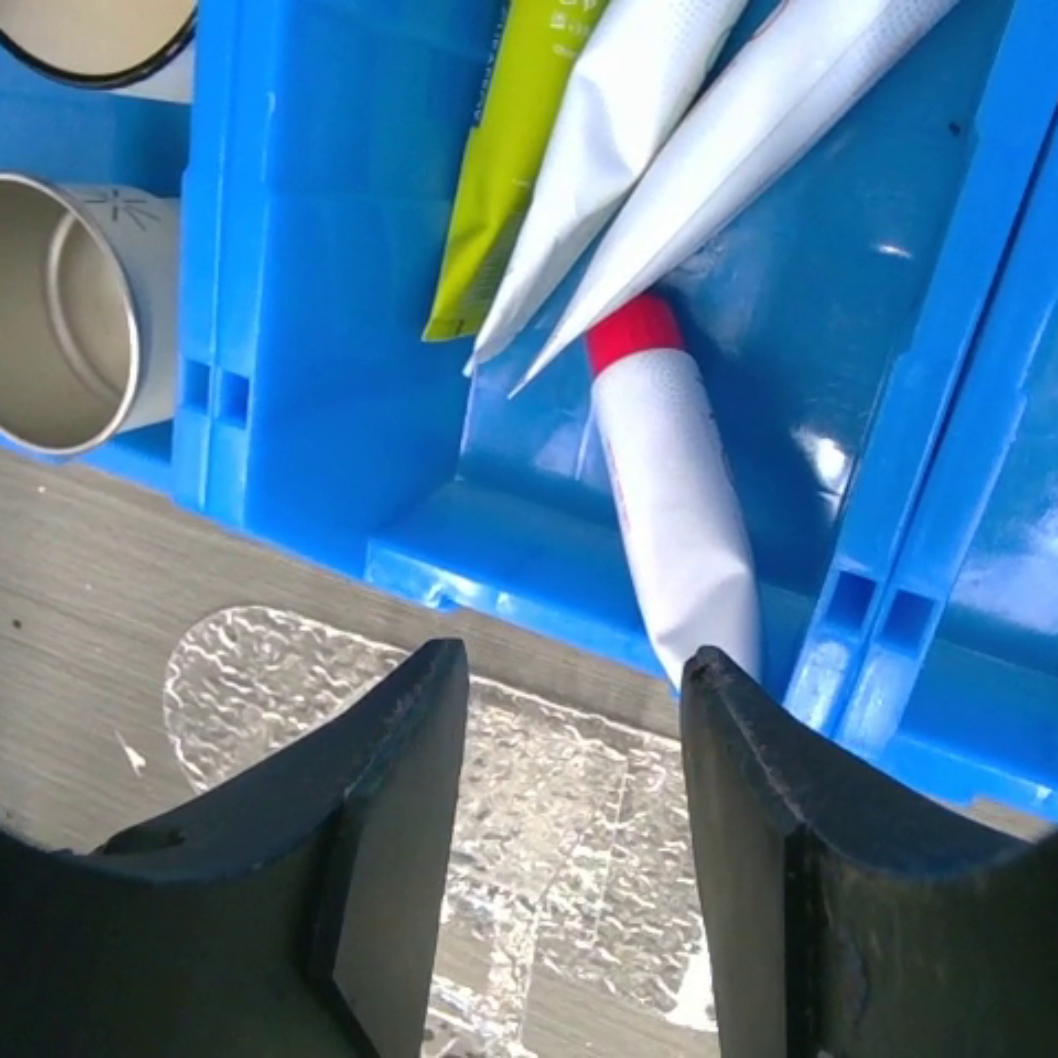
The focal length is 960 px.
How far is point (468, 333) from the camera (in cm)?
27.9
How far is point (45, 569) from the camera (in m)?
0.416
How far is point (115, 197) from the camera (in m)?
0.265
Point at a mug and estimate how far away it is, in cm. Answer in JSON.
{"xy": [49, 254], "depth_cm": 29.9}
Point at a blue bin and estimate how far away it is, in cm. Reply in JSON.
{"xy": [984, 710], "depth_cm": 25.9}
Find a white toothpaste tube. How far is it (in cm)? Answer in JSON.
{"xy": [671, 486], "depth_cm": 24.3}
